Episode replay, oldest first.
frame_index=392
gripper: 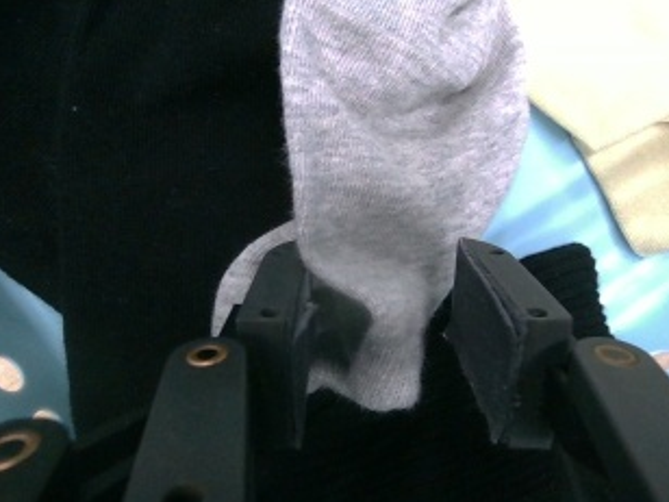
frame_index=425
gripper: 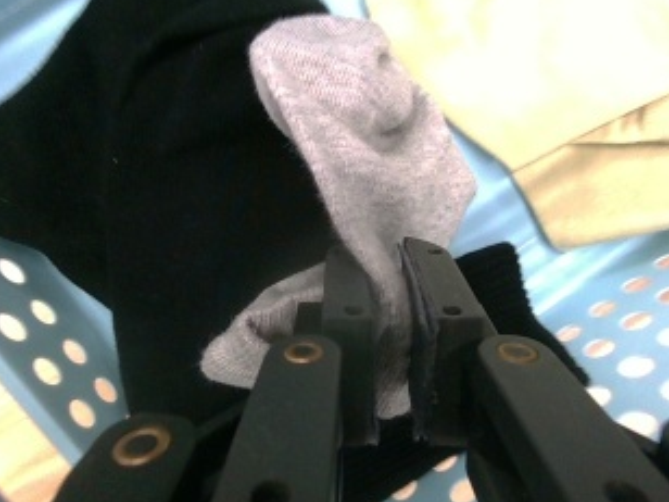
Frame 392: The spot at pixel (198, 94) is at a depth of 10.8 centimetres.
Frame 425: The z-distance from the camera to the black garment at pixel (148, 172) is 14.4 centimetres.
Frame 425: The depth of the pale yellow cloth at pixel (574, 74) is 15.8 centimetres.
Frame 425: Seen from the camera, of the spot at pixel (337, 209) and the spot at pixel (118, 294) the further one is the spot at pixel (118, 294).
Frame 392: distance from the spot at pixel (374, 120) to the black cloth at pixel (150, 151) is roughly 5.5 centimetres
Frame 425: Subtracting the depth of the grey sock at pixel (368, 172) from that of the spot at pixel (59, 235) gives 3.0 centimetres.
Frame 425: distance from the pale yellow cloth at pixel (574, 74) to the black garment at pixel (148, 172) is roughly 14.4 centimetres
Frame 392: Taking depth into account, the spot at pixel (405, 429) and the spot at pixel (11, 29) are 12.7 centimetres apart.
